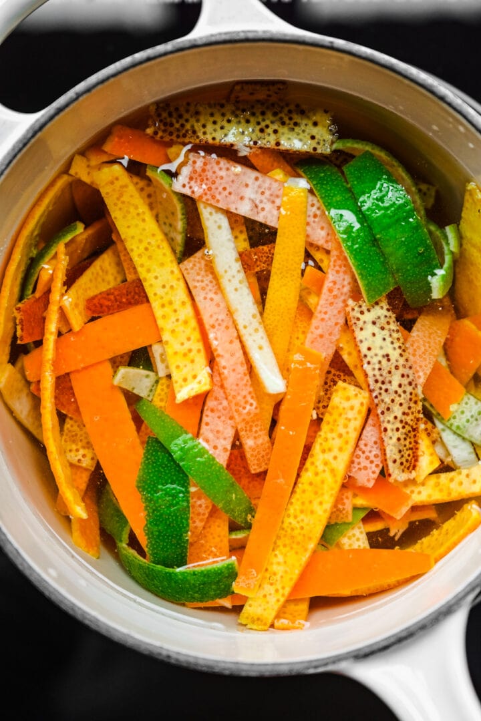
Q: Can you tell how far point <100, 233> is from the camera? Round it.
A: 34 cm
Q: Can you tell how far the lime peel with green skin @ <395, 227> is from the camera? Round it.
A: 32 cm
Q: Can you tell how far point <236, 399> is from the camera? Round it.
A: 33 cm
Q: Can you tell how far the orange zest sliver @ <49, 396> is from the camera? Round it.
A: 32 cm
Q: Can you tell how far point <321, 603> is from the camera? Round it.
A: 34 cm
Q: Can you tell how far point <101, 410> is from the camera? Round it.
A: 33 cm
